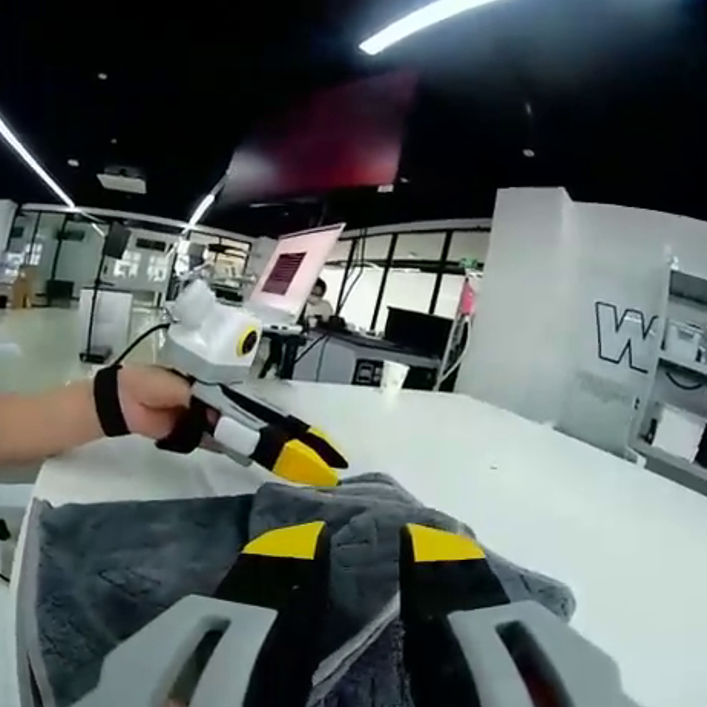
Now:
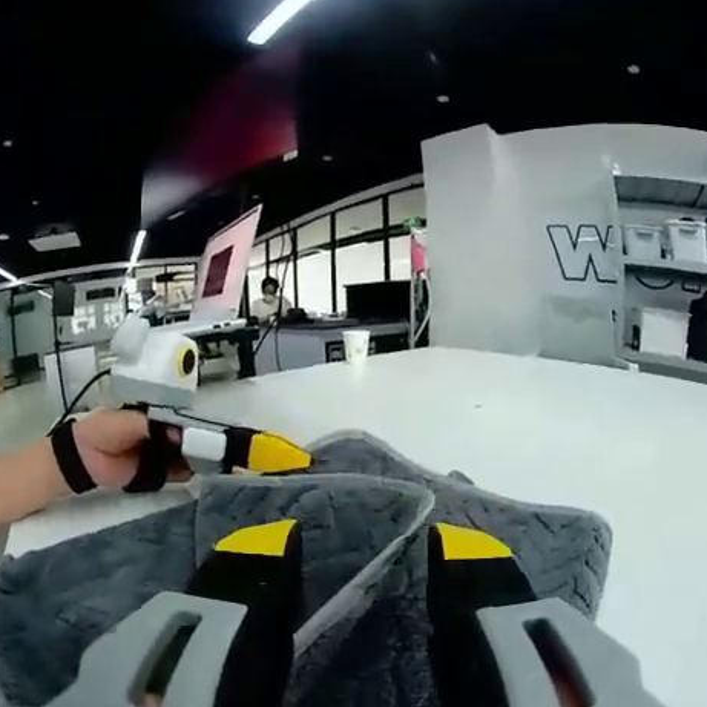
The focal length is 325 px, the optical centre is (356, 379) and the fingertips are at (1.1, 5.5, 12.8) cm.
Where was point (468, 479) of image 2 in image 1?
[472, 532]
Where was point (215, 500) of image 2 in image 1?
[273, 504]
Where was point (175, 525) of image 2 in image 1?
[225, 513]
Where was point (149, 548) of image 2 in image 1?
[198, 529]
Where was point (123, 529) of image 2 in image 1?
[173, 506]
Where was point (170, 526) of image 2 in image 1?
[220, 514]
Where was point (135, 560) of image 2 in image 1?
[184, 537]
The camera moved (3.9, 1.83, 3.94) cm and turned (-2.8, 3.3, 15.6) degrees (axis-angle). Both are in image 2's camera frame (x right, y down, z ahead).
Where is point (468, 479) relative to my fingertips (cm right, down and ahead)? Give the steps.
Same point in image 1: (472, 532)
Lens distortion: too large to triangulate
Depth ≈ 25.5 cm
Right of the camera ≈ 9.5 cm
Down from the camera ≈ 8.5 cm
From the fingertips = (right, down, depth) - fingertips = (9.5, 8.5, 25.5) - (1.1, 5.5, 12.8) = (8.4, 3.0, 12.7) cm
Between the fingers? no
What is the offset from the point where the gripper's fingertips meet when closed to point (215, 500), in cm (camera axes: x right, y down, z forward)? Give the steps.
Same point in image 1: (273, 504)
Lens distortion: too large to triangulate
Depth ≈ 18.1 cm
Right of the camera ≈ -9.0 cm
Down from the camera ≈ 7.7 cm
From the fingertips = (right, down, depth) - fingertips = (-9.0, 7.7, 18.1) - (1.1, 5.5, 12.8) = (-10.1, 2.2, 5.3) cm
Between the fingers? no
